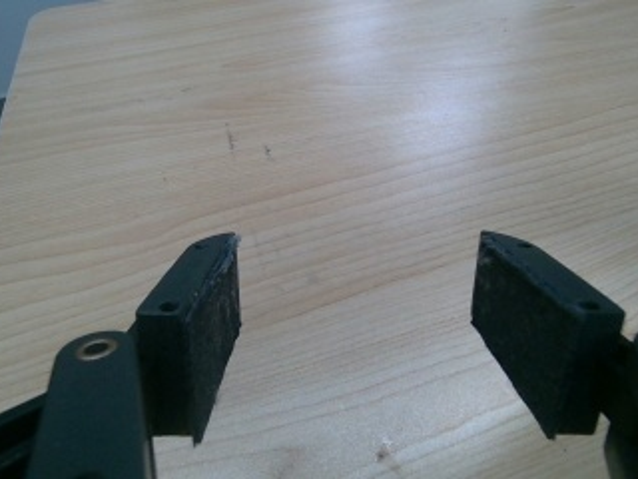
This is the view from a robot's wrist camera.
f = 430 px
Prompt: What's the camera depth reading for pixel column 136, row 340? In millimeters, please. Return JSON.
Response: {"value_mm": 71}

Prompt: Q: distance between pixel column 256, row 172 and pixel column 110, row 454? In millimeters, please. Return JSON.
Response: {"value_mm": 216}

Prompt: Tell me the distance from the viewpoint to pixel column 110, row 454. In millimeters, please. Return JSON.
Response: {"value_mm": 49}

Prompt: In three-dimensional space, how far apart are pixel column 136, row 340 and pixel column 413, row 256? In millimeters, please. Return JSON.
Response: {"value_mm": 160}

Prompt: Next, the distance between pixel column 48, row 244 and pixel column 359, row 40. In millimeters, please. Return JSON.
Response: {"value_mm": 281}

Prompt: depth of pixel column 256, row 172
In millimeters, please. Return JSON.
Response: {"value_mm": 255}

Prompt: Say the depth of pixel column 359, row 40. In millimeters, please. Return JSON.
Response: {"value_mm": 363}

